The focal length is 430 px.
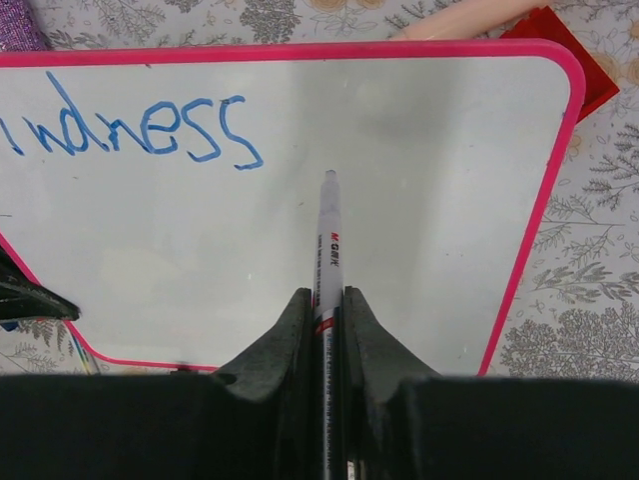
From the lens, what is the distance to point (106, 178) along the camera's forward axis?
25.2cm

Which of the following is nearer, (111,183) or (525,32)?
(111,183)

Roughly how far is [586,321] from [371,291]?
22.8 centimetres

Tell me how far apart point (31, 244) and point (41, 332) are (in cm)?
17.9

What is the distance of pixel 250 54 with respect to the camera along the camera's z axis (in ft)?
0.634

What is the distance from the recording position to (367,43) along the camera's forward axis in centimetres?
18.7

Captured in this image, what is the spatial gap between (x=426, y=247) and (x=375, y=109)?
0.093 m

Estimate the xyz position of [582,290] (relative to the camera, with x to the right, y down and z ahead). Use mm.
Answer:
(237, 45, 380)

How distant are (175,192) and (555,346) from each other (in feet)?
1.135

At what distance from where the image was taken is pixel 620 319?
375mm

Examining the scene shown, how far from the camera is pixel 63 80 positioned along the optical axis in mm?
213

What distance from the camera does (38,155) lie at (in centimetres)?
24.7

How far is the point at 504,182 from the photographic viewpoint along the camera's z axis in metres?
0.222

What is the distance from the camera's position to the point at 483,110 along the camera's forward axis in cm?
19.7

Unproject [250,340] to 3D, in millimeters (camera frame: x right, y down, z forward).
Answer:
(-56, 81, 349)

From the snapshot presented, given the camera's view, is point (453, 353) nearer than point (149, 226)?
No

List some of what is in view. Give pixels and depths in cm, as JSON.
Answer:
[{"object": "marker", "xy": [329, 230], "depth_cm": 14.4}]

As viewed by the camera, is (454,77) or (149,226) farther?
(149,226)
